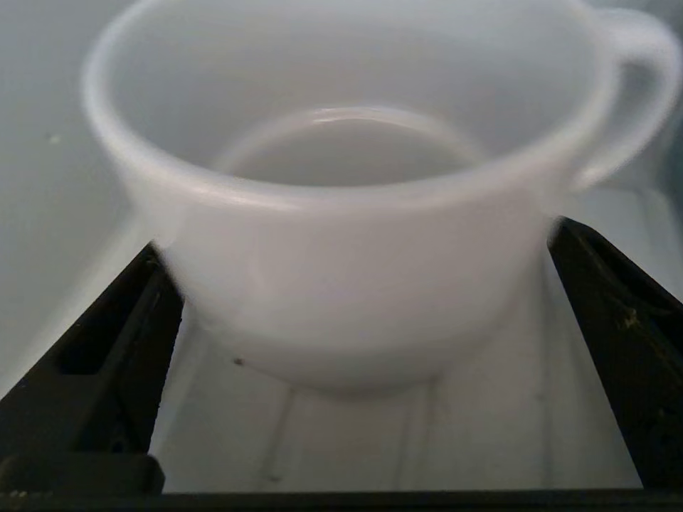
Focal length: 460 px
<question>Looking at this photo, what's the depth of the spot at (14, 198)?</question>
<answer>6.4 in</answer>
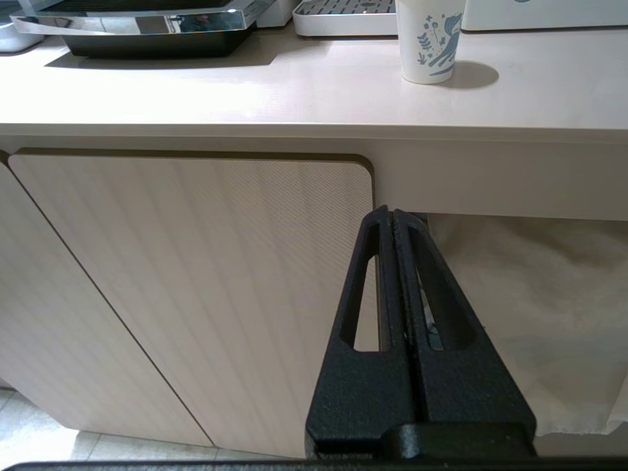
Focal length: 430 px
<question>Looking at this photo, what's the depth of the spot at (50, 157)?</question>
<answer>19.1 in</answer>
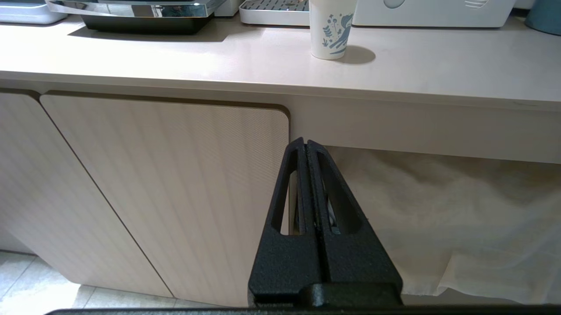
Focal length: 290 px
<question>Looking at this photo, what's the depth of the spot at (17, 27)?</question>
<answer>22.9 in</answer>
